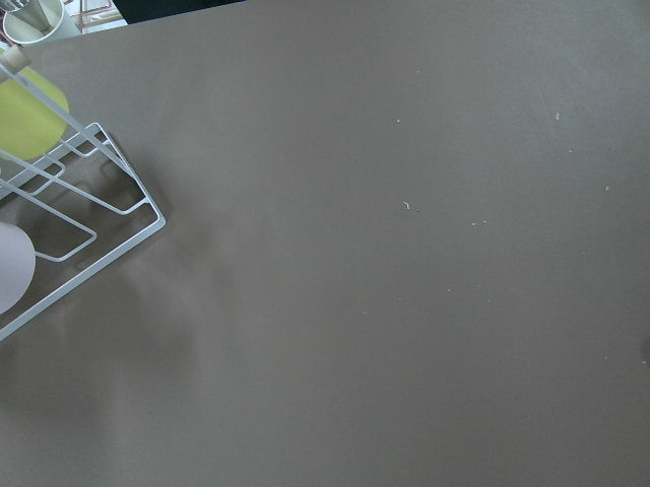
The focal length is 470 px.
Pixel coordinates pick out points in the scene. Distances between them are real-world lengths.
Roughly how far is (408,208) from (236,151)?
17.5 centimetres

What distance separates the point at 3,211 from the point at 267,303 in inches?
11.10

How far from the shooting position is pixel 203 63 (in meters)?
0.49

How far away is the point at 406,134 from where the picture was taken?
1.472ft

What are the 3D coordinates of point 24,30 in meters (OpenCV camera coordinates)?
(-0.355, -0.255, 0.553)

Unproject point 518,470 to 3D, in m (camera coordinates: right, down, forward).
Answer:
(0.148, 0.173, 0.363)

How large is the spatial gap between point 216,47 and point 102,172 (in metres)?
0.18

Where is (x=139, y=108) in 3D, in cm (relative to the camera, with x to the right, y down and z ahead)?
(-19.0, -14.2, 48.3)

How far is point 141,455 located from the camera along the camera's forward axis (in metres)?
0.39

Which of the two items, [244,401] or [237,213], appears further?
[237,213]

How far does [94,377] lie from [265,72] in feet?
1.09

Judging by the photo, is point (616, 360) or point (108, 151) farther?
point (108, 151)

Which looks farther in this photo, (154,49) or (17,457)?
(154,49)

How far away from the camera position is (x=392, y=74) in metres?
0.47

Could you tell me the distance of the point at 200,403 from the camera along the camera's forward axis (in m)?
0.40

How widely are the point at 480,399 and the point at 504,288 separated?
0.09 meters

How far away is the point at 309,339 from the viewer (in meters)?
0.40

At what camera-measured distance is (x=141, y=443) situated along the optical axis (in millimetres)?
392

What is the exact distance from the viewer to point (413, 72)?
46.6 cm

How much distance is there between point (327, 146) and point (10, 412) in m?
0.37

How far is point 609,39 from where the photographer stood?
45.7cm

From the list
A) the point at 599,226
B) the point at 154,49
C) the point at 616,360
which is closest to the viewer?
the point at 616,360

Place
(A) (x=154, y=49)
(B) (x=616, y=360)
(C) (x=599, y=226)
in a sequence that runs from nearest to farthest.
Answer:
(B) (x=616, y=360)
(C) (x=599, y=226)
(A) (x=154, y=49)
